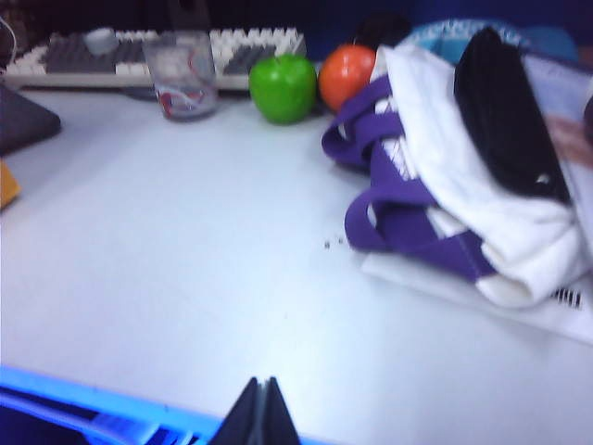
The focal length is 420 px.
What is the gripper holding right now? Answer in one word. Nothing
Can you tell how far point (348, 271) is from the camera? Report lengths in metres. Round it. About 0.30 m.
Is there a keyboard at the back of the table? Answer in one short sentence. Yes, there is a keyboard at the back of the table.
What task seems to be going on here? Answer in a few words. Possibly picking up tabletop items
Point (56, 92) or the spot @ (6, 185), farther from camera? Point (56, 92).
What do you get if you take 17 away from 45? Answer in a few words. It leaves 28
